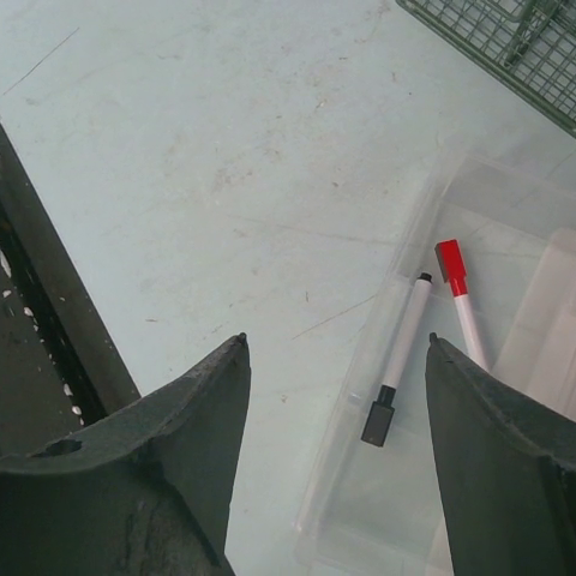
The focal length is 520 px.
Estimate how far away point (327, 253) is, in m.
0.327
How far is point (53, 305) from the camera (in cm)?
31.3
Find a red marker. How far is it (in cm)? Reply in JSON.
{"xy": [449, 255], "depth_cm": 30.7}
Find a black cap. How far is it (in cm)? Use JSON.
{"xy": [378, 419], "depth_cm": 28.9}
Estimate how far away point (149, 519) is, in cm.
6.9
